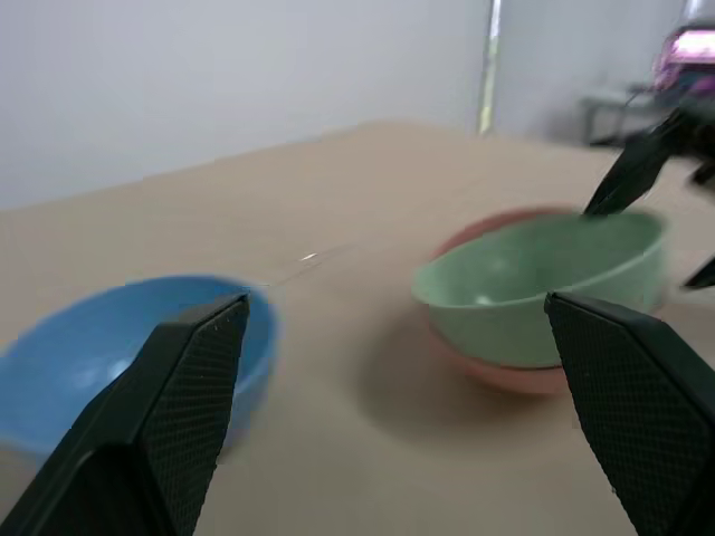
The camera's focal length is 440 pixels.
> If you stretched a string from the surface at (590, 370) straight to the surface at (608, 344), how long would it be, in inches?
0.3in
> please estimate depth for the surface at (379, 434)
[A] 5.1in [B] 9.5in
B
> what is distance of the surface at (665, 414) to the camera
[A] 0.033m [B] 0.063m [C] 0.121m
B
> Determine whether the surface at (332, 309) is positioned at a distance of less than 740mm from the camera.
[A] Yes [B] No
A
